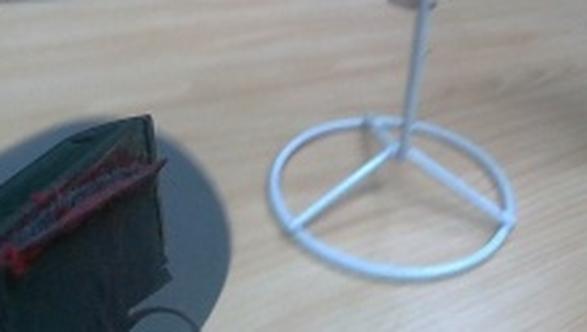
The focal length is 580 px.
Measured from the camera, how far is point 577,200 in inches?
12.64

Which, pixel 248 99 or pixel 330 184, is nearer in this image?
pixel 330 184

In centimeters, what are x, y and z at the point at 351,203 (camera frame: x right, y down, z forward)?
(3.3, 2.0, 31.6)

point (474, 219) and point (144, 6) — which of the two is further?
point (144, 6)

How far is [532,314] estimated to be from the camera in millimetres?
257

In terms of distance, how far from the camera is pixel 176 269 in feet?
0.86

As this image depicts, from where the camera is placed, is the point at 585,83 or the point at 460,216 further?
the point at 585,83

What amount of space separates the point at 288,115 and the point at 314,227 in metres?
0.11

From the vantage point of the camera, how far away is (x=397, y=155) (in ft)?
1.00

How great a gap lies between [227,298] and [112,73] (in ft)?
0.73

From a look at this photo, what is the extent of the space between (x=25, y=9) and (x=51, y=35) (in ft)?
0.19

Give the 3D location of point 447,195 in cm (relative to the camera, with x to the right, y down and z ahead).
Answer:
(8.8, 1.7, 32.3)

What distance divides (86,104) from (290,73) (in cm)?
13.9

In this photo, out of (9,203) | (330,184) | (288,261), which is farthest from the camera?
(330,184)

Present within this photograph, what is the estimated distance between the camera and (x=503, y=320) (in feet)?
0.83

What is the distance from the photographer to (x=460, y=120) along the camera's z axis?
15.29 inches

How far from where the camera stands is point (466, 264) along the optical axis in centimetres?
27.6

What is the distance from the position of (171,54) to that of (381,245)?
0.796 ft

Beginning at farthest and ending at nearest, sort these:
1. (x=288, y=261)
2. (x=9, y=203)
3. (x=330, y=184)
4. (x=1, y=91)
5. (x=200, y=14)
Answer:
(x=200, y=14) → (x=1, y=91) → (x=330, y=184) → (x=288, y=261) → (x=9, y=203)

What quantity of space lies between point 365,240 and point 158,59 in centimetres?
23.1

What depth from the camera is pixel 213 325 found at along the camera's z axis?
0.831 feet

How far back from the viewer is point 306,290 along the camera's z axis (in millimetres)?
268

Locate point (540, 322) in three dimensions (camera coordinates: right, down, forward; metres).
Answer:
(0.112, 0.071, 0.253)
